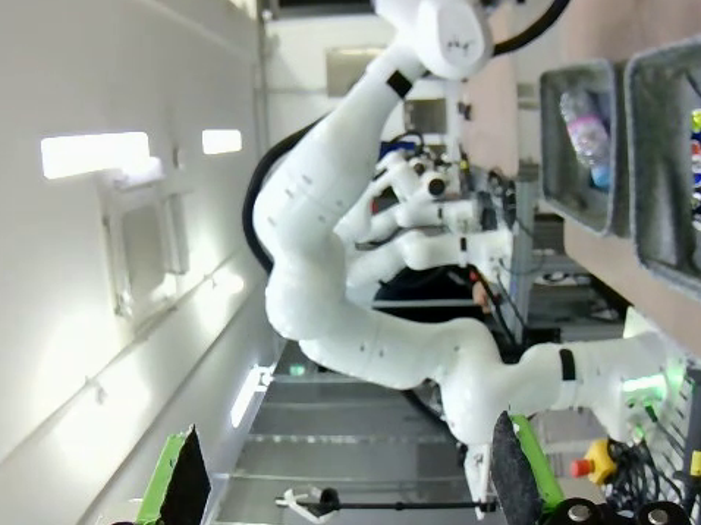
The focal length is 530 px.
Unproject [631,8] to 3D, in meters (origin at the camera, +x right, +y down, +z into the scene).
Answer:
(0.380, -0.344, 0.597)

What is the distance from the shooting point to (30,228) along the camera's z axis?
198.1cm

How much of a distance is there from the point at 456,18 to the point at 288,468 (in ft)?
14.270

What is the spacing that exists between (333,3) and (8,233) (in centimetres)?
451.9

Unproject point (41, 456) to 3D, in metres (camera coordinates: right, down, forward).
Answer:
(-1.303, 0.814, 1.909)

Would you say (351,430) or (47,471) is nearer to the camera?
(47,471)

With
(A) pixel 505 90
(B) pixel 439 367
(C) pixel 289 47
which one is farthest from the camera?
(C) pixel 289 47

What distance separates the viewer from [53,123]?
214.1 centimetres

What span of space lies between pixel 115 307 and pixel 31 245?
2.311 ft

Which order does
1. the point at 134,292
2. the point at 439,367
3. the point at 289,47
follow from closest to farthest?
the point at 439,367 → the point at 134,292 → the point at 289,47

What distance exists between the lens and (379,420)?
4813mm

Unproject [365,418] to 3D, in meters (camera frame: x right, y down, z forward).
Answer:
(0.152, 1.437, 4.828)

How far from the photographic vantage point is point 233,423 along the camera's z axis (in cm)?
417.3

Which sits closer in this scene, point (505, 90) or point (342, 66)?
point (505, 90)

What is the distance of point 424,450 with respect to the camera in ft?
14.801

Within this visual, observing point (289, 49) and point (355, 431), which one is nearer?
point (355, 431)

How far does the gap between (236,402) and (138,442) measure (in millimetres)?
1529

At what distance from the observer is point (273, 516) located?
13.004 feet

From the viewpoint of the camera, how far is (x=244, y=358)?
4.483 meters

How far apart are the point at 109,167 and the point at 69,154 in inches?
13.58

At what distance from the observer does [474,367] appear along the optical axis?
2.542 ft

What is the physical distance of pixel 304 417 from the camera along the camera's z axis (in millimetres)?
4797

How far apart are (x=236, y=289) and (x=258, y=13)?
287.9 centimetres
